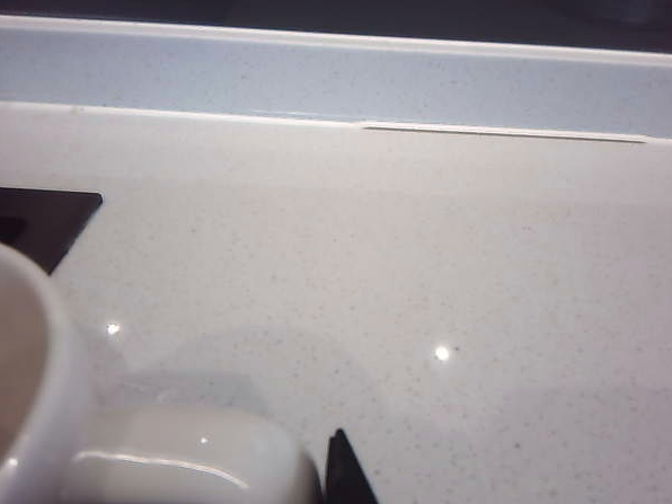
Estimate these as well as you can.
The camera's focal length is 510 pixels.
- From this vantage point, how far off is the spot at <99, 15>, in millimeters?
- 336 millimeters
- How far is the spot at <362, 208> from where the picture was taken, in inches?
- 10.9 inches
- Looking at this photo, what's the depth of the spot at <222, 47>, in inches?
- 12.8 inches
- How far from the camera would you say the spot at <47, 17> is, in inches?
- 13.2 inches
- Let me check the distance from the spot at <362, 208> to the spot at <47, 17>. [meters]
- 0.245 meters
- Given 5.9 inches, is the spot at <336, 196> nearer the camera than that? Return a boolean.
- false
